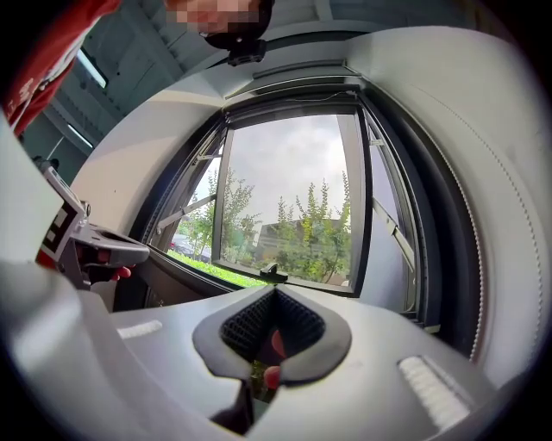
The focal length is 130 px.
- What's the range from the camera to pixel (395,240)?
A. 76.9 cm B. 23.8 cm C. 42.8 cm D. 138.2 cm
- B.
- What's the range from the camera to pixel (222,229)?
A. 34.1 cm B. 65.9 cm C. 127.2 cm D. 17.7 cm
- B.
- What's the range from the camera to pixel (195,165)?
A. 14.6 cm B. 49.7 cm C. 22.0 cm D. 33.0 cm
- B.
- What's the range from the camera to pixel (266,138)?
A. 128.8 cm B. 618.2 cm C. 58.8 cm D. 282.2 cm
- C.
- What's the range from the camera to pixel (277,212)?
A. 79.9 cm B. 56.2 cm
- B.
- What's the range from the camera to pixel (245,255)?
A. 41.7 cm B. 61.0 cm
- B.
